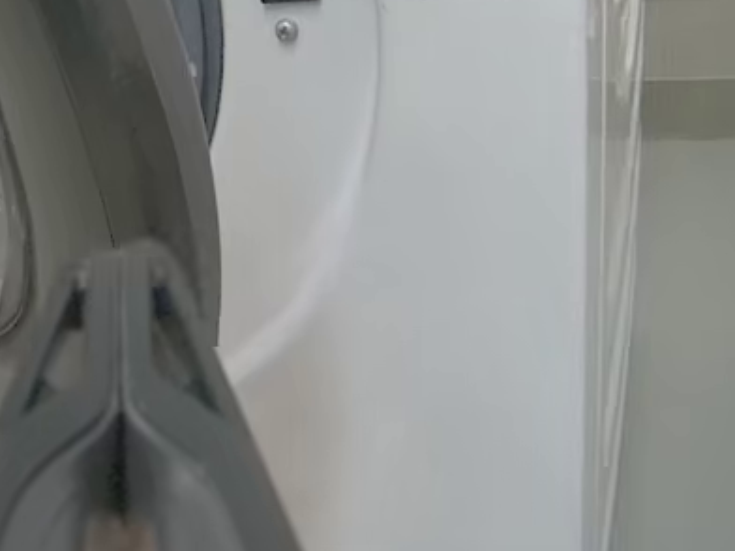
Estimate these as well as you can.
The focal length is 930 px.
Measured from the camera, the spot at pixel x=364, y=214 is 35.6 cm away.
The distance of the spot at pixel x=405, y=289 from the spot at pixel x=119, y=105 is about 20.4 cm.
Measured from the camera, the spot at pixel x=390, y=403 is 40.8 cm away.
